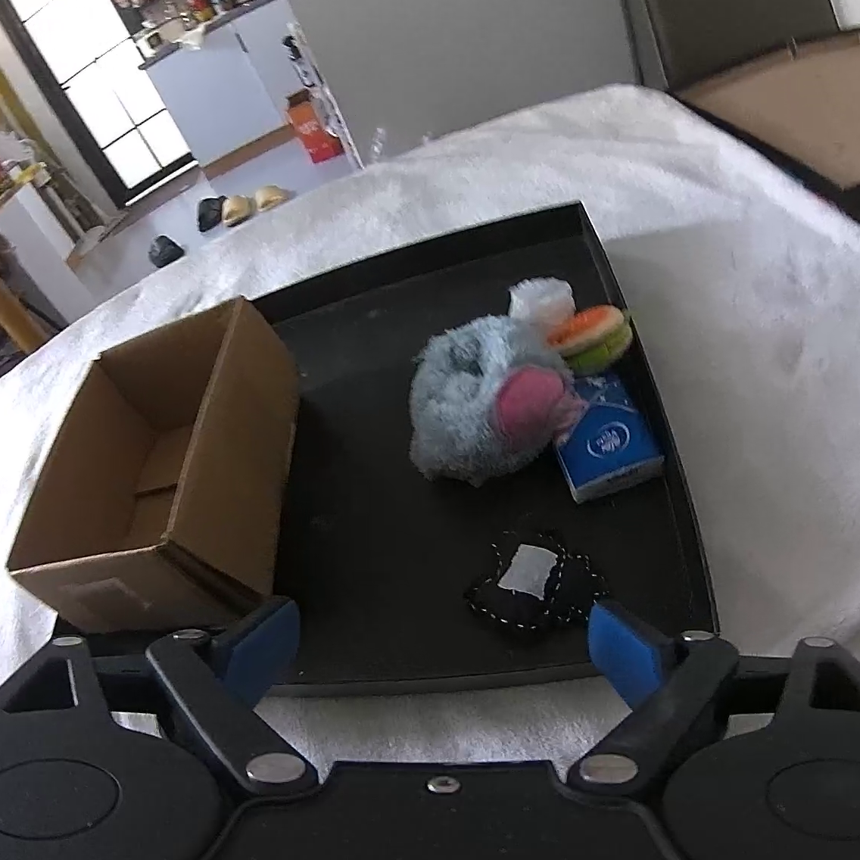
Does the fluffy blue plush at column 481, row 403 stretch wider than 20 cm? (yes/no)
No.
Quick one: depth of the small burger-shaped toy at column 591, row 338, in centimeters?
About 29.4 cm.
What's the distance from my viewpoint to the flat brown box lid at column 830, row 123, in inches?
About 17.0 in.
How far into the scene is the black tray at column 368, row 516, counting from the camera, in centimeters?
About 32.4 cm.
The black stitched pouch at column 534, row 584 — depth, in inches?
About 9.9 in.
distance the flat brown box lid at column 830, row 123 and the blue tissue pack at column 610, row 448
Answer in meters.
About 0.539 m.
